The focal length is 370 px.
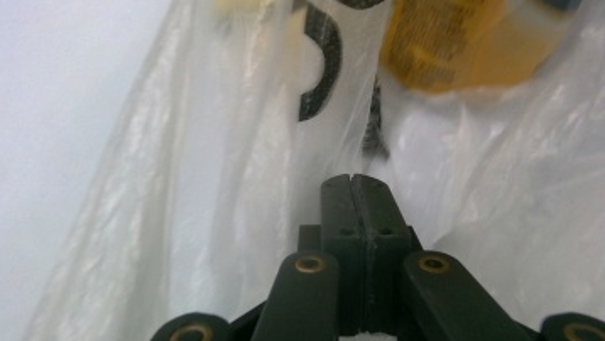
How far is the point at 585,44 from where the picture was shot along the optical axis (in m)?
0.118

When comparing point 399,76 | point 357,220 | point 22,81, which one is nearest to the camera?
point 357,220

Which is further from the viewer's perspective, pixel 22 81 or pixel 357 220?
pixel 22 81

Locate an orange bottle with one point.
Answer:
(455, 37)

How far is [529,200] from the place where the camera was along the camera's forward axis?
0.098 m

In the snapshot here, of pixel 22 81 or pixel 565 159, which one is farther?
pixel 22 81

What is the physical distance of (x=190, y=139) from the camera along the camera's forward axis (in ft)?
0.381

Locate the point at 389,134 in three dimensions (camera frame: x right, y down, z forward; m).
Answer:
(0.027, -0.011, 0.114)

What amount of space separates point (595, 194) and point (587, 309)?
3.1 cm

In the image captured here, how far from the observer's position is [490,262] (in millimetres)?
96

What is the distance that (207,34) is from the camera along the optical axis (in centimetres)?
13.8

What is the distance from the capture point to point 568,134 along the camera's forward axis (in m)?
0.105

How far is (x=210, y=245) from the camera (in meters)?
0.100

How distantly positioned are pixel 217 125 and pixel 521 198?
9.3cm

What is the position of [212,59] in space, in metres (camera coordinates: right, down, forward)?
(-0.032, -0.039, 0.132)

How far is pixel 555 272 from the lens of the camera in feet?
0.301

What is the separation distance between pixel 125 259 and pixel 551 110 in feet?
0.428

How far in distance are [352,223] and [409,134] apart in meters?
0.046
